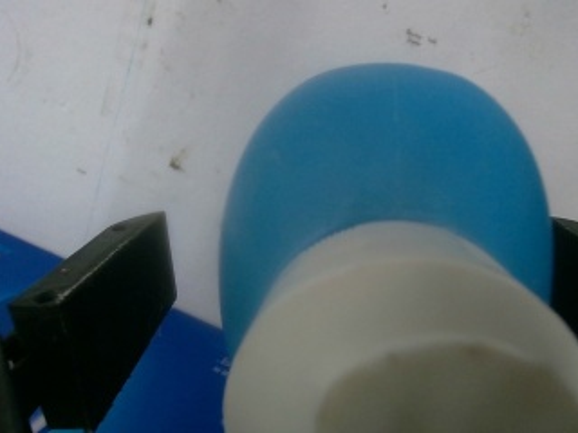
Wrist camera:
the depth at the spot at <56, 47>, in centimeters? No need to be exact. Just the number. 22
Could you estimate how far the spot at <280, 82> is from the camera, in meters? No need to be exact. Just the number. 0.21
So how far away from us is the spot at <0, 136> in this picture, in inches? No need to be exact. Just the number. 9
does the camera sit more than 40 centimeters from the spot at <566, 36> no
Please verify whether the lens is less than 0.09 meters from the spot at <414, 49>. no
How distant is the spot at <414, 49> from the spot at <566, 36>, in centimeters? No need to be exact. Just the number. 7
